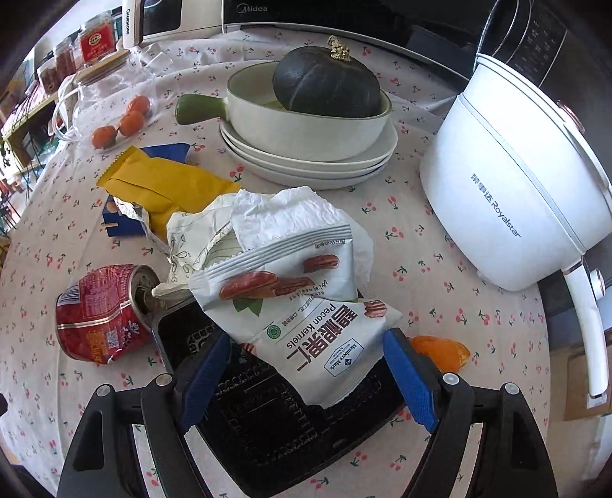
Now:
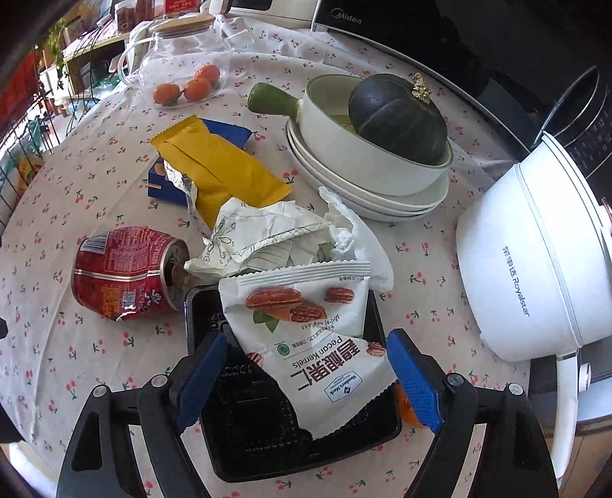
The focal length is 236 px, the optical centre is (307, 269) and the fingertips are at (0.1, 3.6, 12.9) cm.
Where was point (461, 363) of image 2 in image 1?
[466, 307]
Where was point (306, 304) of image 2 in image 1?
[284, 281]
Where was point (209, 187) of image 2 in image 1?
[160, 207]
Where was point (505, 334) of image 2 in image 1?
[502, 263]
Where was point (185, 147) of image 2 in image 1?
[129, 177]
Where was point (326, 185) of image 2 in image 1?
[273, 170]
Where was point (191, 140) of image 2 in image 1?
[133, 169]
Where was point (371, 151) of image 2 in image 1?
[307, 121]
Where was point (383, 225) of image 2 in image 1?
[343, 192]
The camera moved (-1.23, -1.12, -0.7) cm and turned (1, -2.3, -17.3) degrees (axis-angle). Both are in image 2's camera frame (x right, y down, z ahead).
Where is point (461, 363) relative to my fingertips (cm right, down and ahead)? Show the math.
In image 1: (466, 307)
Lens distortion: too large to triangulate
Depth ≈ 18.4 cm
Right of the camera ≈ 15.2 cm
Down from the camera ≈ 9.3 cm
Offset = (right, down, depth) - fingertips = (15.2, 9.3, 18.4) - (0.1, 3.6, 12.9) = (15.1, 5.7, 5.5) cm
If I closed now, would that point be between the fingertips? no
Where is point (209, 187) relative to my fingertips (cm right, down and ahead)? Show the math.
In image 1: (160, 207)
Lens distortion: too large to triangulate
Depth ≈ 15.4 cm
Right of the camera ≈ -7.1 cm
Down from the camera ≈ -6.0 cm
Offset = (right, down, depth) - fingertips = (-7.1, -6.0, 15.4) - (0.1, 3.6, 12.9) = (-7.2, -9.6, 2.5) cm
If I closed now, would that point be between the fingertips? no
